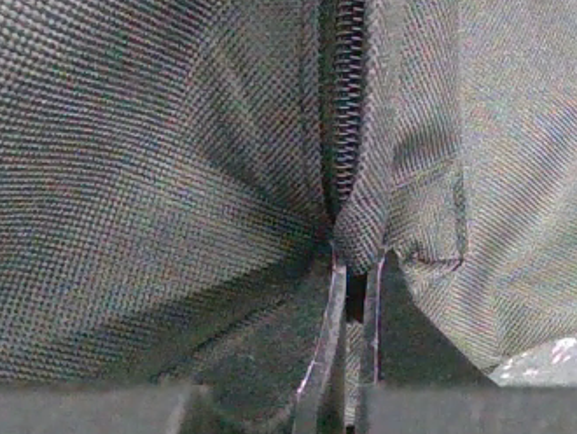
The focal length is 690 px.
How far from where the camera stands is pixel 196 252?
14.9cm

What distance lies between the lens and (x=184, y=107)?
0.14 metres

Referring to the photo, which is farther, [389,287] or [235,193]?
[235,193]

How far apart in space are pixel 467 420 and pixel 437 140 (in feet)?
0.43

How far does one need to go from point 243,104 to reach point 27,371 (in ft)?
0.23

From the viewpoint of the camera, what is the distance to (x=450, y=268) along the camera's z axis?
178 millimetres

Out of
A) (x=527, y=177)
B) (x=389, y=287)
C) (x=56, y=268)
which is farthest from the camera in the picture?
(x=527, y=177)

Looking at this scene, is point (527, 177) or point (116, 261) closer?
point (116, 261)

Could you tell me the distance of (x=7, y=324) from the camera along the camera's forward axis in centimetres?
14.3

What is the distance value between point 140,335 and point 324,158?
54 millimetres

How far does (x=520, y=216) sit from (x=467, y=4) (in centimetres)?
6.2

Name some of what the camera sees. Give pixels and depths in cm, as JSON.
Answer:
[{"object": "zipper", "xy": [341, 13], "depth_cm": 13.1}]

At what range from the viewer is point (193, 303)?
15.2 centimetres

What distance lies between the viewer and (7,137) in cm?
12.2

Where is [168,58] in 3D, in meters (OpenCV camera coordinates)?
(-0.022, -0.029, 0.130)

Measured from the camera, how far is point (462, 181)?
0.17 m

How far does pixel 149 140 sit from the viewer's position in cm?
13.7

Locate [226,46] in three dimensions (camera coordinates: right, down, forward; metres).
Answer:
(-0.012, -0.033, 0.135)
